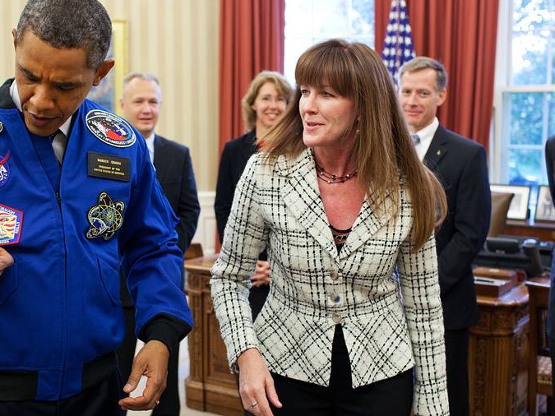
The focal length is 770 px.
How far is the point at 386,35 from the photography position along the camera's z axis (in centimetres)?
660

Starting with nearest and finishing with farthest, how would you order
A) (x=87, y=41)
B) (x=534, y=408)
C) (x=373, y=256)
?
(x=87, y=41) < (x=373, y=256) < (x=534, y=408)

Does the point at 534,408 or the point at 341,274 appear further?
the point at 534,408

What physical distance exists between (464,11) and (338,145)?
5.15 m

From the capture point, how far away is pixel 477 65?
21.5 ft

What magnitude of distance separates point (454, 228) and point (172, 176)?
4.34 feet

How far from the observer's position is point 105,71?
5.03 feet

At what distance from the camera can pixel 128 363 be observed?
3.11 m

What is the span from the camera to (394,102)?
1.80m

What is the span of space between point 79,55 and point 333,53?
61 cm

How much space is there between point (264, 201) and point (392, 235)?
0.99 feet

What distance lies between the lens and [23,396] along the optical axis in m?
1.41

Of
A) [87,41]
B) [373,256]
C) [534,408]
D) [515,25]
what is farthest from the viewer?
[515,25]

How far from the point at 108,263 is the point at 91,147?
0.24 metres

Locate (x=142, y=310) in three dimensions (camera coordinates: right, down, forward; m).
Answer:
(-0.28, 0.21, 1.58)

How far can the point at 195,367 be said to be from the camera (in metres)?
4.18

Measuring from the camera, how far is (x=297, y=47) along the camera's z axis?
760 cm

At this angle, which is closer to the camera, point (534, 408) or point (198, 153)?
point (534, 408)

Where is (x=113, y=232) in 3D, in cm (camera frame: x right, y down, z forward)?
(-33, 5, 154)

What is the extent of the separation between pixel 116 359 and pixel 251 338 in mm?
306

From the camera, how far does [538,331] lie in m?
3.32

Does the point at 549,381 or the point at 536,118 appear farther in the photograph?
the point at 536,118

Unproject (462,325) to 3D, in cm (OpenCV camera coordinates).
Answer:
(71, 45, 299)
